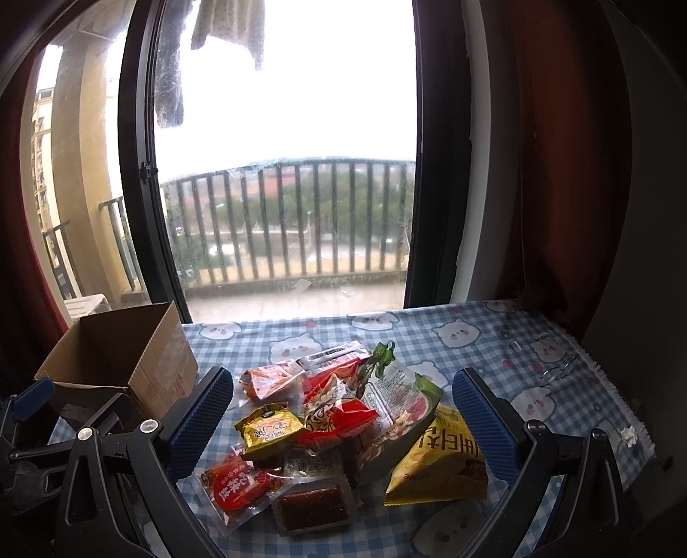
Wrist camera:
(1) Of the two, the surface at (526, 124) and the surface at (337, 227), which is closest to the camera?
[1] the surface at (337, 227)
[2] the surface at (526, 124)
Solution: 2
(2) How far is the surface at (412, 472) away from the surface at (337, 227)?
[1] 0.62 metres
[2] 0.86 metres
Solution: 1
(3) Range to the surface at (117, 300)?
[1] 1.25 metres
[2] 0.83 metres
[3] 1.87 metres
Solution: 3
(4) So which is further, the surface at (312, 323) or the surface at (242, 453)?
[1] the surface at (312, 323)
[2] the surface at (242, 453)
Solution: 1
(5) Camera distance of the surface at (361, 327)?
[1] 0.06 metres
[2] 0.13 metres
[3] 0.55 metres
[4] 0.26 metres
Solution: 3
